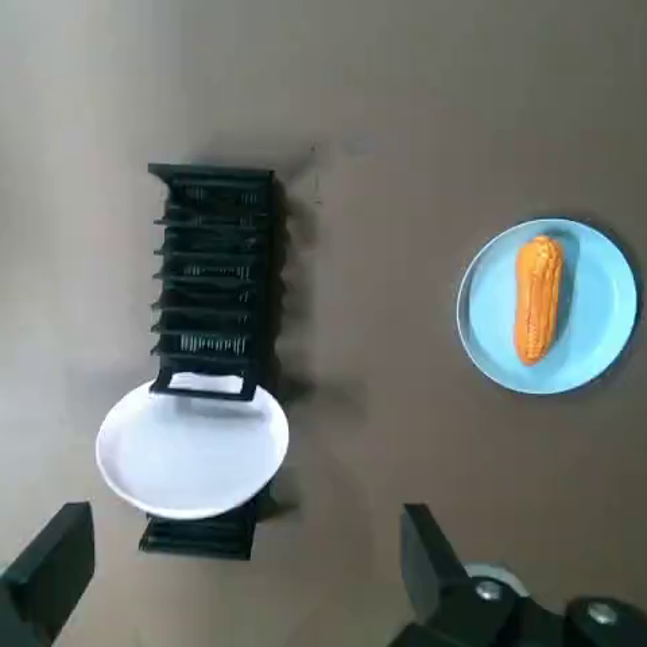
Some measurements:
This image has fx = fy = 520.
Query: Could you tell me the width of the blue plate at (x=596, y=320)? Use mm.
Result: 185 millimeters
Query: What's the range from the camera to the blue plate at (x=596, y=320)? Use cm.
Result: 55.6 centimeters
